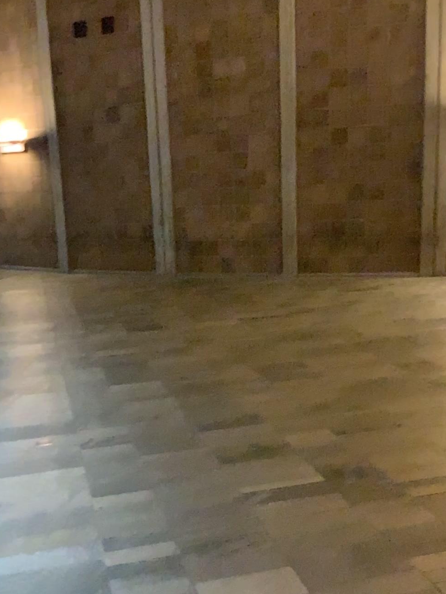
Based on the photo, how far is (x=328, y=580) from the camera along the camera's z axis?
8.87 feet

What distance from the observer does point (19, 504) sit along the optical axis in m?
3.42

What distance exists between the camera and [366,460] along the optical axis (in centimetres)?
380

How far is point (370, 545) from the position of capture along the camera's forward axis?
294 centimetres

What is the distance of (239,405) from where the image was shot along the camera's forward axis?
4.69 metres

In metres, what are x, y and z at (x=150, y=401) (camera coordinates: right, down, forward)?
(-0.48, 0.69, 4.79)

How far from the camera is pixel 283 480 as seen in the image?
359cm

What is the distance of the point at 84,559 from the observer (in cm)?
291

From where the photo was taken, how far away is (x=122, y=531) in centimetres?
312

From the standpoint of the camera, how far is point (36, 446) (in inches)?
162
